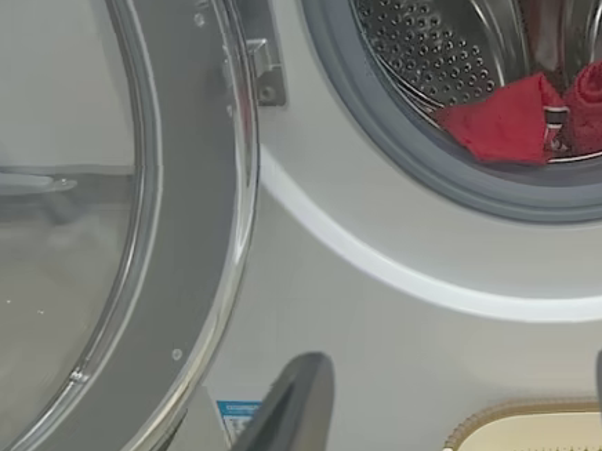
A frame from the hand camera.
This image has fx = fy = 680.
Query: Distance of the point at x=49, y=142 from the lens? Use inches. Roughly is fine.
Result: 12in.
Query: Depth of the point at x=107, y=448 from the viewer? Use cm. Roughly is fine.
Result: 26cm.
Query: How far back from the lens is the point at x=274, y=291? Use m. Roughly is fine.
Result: 0.48m.
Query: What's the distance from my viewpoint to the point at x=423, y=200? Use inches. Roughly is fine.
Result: 18in.
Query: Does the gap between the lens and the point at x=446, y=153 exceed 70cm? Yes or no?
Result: No.
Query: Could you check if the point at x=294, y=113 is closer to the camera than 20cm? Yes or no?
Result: No.
